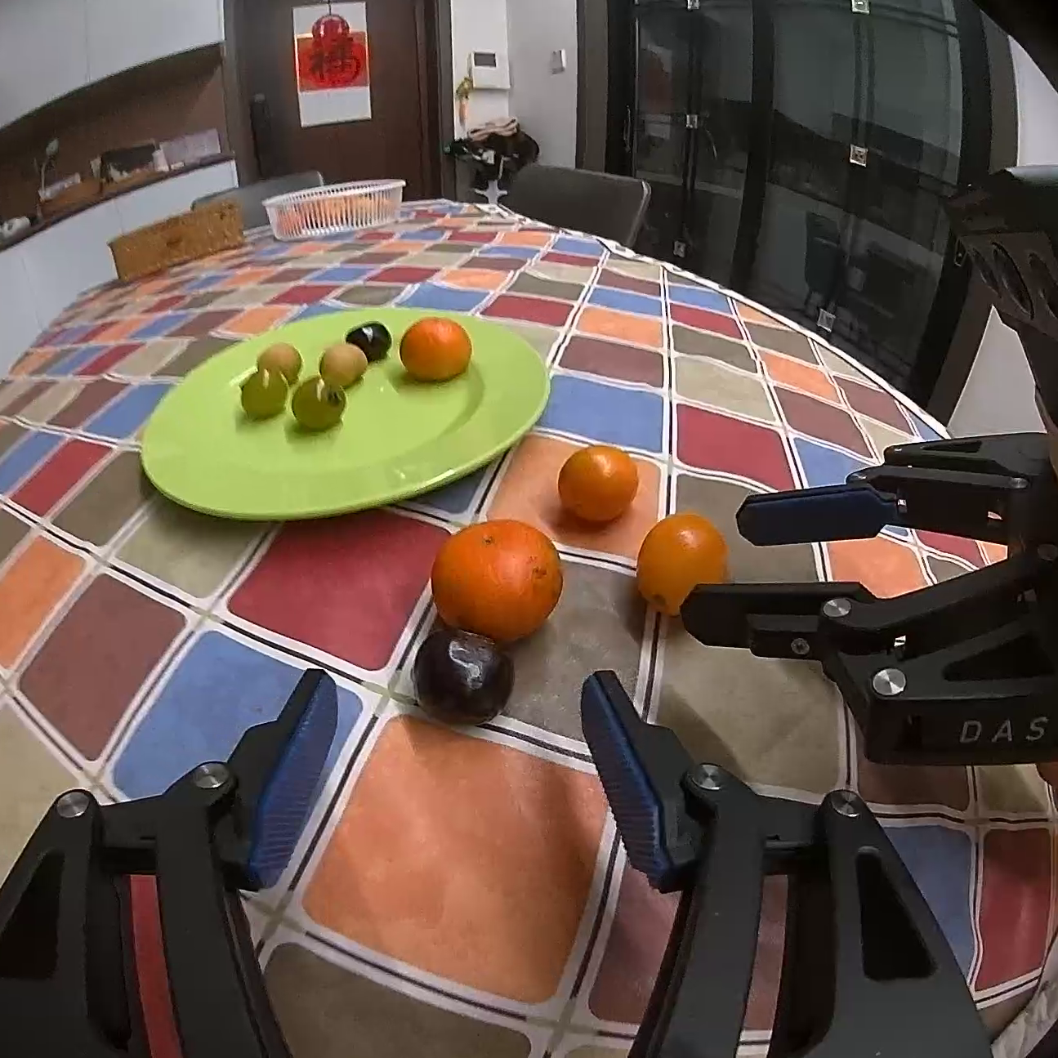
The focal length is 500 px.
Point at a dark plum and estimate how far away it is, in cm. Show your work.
Pixel: (462, 676)
Edges: (413, 663), (512, 693)
Size in pixels = sqrt((512 - 413)**2 + (693 - 663)**2) = 103 px
Real size ~ 2.8 cm
Distance from the camera = focal length * real size / size in pixels = 500 * 2.8 / 103 = 13.6 cm
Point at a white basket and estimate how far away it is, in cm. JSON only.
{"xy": [334, 207], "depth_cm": 69.1}
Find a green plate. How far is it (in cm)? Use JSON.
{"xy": [432, 454], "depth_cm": 20.9}
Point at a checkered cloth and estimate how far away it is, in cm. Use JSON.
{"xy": [56, 618], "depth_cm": 16.7}
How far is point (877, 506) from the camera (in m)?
0.118
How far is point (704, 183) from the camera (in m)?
1.174
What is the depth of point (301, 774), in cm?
8.9
